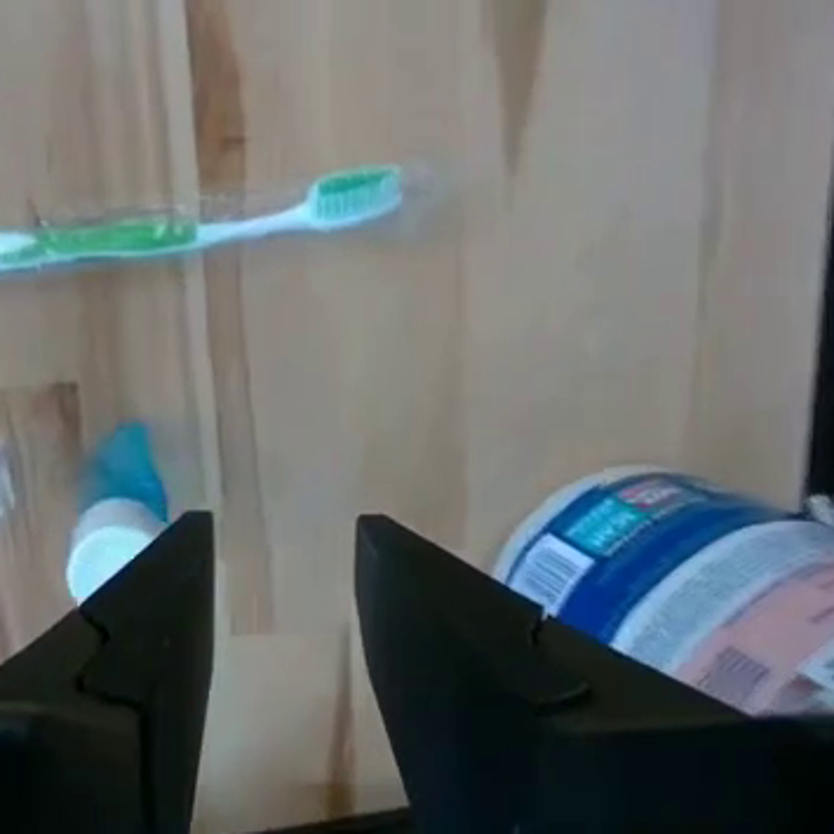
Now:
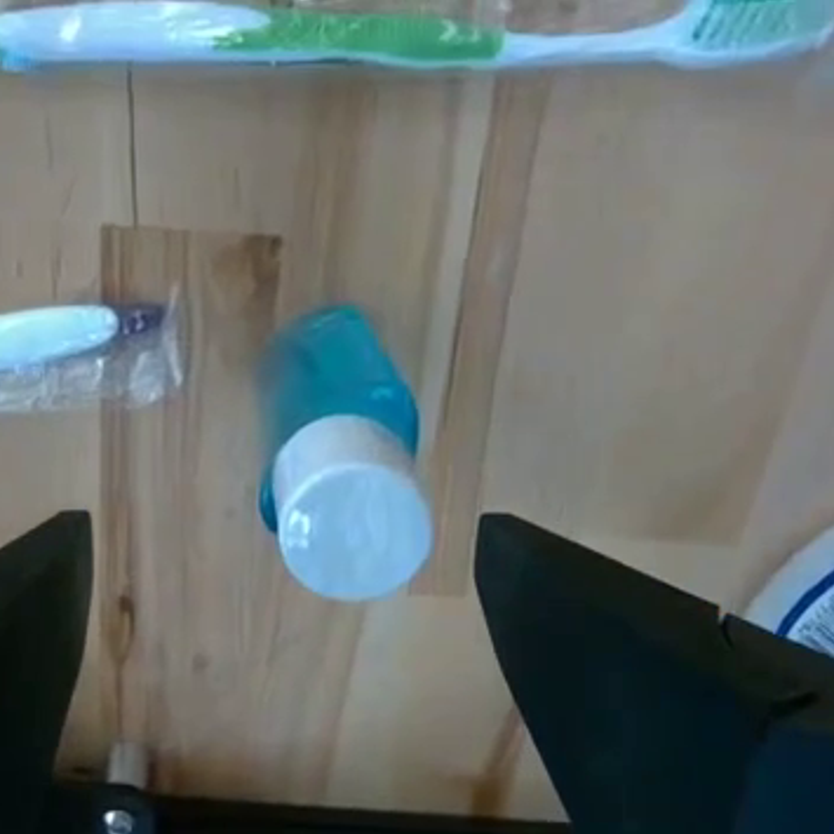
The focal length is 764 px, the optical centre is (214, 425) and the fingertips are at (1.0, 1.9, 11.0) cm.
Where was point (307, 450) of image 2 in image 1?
[83, 528]
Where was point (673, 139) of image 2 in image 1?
[329, 275]
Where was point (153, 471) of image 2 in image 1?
[10, 576]
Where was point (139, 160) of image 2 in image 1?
out of view
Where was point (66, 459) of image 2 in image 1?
out of view
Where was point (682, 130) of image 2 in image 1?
[334, 268]
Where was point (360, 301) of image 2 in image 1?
[143, 416]
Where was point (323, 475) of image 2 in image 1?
[86, 542]
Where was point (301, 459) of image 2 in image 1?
[80, 536]
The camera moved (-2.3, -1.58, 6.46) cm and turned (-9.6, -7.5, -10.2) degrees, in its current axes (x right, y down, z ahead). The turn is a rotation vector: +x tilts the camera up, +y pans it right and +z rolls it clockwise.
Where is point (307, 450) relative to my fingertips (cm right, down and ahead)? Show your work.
In image 1: (83, 528)
Lens distortion: small
Corrected for the turn = (83, 528) rotated by (9.6, 7.5, 10.2) degrees = (180, 384)
Disparity in x = 180 − 307 = -127 px
Pixels from centre = 180 − 214 = -34 px
Depth = (focal length × move right − pixels from centre × move ahead) ÷ disparity = (764 × (-2.3) − (-34) × 6.46) ÷ (-127) = (-1757.2 − (-219.64)) ÷ (-127) = -1537.56 ÷ (-127) = 12.1 cm
Right of the camera = (x − centre x) × depth ÷ focal length = (307 − 214) × 12.1 ÷ 764 = 1.5 cm
Down from the camera = (y − centre y) × depth ÷ focal length = (450 − 425) × 12.1 ÷ 764 = 0.4 cm
From the fingertips = (right, down, depth) − fingertips = (1.5, 0.4, 12.1) − (1.0, 1.9, 11.0) = (0.5, -1.5, 1.1) cm
Is that point where the fingertips would close? no
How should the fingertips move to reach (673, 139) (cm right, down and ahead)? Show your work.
In image 1: (329, 275)
Lens distortion: small
Corrected for the turn = (329, 275) rotated by (9.6, 7.5, 10.2) degrees = (481, 164)
Disparity in x = 481 − 673 = -192 px
Pixels from centre = 481 − 214 = 267 px
Depth = (focal length × move right − pixels from centre × move ahead) ÷ disparity = (764 × (-2.3) − 267 × 6.46) ÷ (-192) = (-1757.2 − 1724.82) ÷ (-192) = -3482.02 ÷ (-192) = 18.1 cm
Right of the camera ≈ 11.0 cm
Down from the camera ≈ -6.9 cm
From the fingertips = (right, down, depth) − fingertips = (11.0, -6.9, 18.1) − (1.0, 1.9, 11.0) = (10.0, -8.8, 7.1) cm
Is that point where the fingertips would close? no
